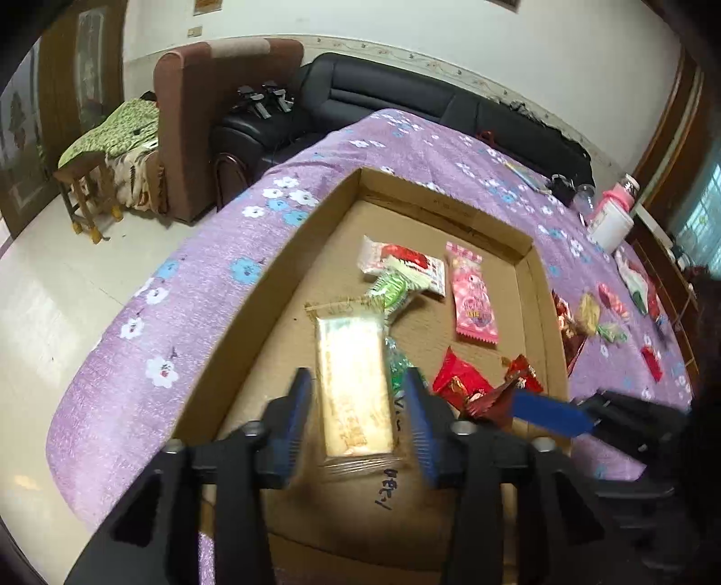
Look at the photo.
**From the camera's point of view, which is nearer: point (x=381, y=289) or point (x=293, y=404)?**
Point (x=293, y=404)

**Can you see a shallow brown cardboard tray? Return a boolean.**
True

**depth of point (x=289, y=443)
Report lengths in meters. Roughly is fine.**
~0.07 m

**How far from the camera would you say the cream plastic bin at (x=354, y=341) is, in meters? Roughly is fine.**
Not found

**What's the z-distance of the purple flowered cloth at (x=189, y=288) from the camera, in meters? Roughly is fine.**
~0.16 m

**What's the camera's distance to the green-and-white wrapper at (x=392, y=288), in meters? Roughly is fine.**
~0.18 m

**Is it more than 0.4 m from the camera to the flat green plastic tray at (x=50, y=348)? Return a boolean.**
Not in view

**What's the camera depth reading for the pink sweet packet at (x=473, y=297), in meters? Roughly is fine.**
~0.20 m

